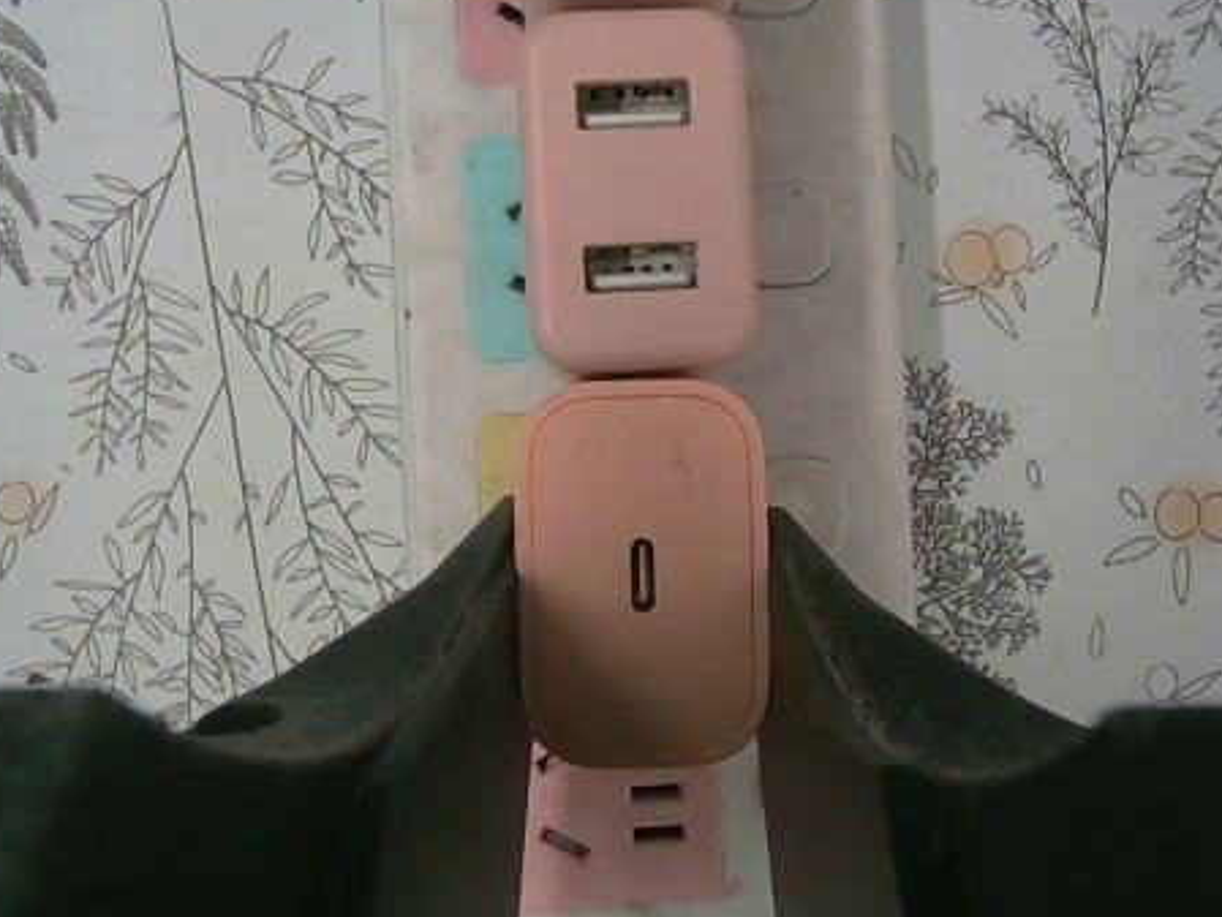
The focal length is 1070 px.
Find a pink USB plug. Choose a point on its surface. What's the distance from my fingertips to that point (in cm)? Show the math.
Where the fingertips would meet: pixel (648, 528), depth ~ 14.9 cm
Pink USB plug: pixel (635, 93), depth ~ 11.9 cm
Ahead = object depth - fingertip depth = 11.9 - 14.9 = -3.0 cm
Right of the fingertips ~ -0.1 cm
Down from the fingertips ~ -5.2 cm
Straight-line distance = sqrt(ahead**2 + right**2 + down**2) = sqrt((-3.0)**2 + (-0.1)**2 + (-5.2)**2) = 6.0 cm
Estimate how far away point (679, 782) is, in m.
0.161
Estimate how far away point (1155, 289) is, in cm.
19.9
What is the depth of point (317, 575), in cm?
19.0
